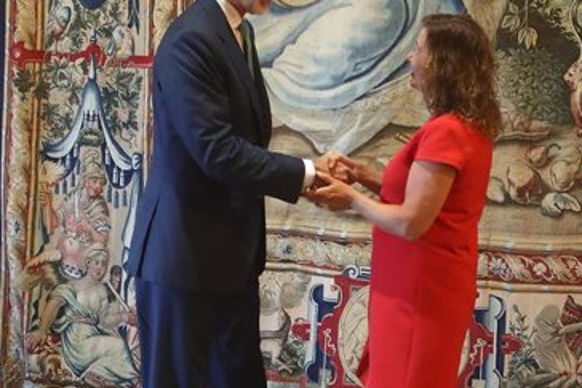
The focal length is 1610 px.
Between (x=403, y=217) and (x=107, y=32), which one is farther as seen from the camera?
(x=107, y=32)

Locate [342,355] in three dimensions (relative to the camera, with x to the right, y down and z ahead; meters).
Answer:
(0.18, 0.54, 5.40)

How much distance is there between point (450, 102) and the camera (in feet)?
14.3

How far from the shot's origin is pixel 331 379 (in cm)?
542

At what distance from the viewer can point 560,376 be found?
5210mm

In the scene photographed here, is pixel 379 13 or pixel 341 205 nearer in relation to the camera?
pixel 341 205

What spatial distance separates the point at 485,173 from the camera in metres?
4.40

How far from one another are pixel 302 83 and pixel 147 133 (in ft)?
1.91

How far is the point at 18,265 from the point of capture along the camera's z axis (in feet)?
18.7

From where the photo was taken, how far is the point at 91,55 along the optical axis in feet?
18.4

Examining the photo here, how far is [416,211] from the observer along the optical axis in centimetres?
426

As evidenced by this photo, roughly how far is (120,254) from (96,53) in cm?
71

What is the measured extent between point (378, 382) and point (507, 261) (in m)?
1.03

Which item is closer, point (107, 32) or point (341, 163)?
point (341, 163)

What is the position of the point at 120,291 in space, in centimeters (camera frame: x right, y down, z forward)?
(-60, 34, 563)

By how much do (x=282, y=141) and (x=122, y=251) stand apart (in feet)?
2.29

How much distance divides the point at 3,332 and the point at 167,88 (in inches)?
64.5

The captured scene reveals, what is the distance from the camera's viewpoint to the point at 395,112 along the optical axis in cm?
534

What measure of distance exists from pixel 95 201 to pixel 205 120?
1.35 meters

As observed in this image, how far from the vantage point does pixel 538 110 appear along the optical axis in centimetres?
520

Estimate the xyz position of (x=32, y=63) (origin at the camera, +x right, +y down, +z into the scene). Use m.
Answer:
(-0.91, -0.46, 5.66)
